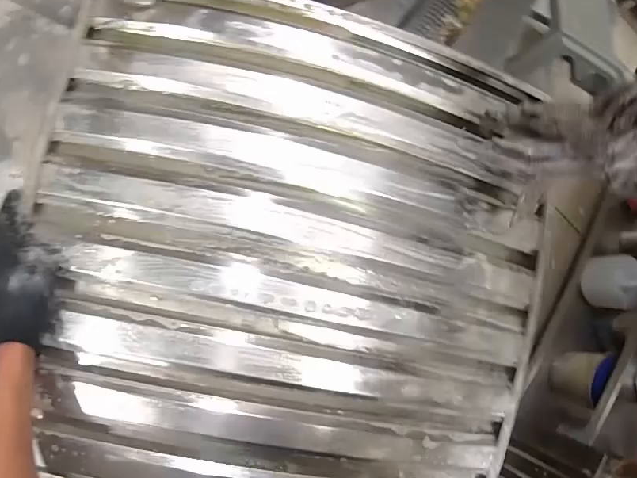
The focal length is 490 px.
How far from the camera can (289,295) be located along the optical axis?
0.518 metres

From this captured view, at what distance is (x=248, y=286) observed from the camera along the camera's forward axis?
1.685 ft

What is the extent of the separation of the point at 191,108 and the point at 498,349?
46.1cm

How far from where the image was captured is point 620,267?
1.233 metres

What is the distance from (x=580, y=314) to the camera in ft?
4.466

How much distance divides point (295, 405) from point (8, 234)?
1.197 ft

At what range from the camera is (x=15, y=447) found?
32.3cm

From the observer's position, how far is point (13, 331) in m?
0.387

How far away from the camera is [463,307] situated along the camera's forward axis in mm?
581

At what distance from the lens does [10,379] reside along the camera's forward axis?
1.186ft

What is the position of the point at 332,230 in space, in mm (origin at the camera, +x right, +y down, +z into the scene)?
(15, -9, 545)

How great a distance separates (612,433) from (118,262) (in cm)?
115.9

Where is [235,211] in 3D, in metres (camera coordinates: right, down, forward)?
(-0.089, -0.030, 0.522)

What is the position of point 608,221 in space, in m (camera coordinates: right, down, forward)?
(1.010, -0.105, 1.483)

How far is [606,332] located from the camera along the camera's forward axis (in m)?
1.298
